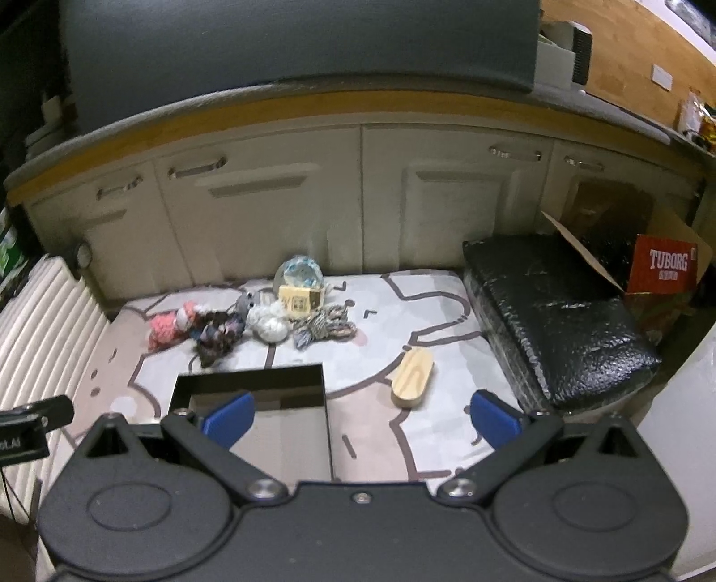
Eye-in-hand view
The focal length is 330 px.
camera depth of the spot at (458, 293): 23.5 in
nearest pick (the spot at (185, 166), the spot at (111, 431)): the spot at (111, 431)
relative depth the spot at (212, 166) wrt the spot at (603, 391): 3.4 in
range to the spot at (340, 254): 23.9 in
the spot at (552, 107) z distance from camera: 15.7 in
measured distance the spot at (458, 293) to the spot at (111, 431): 23.1 in
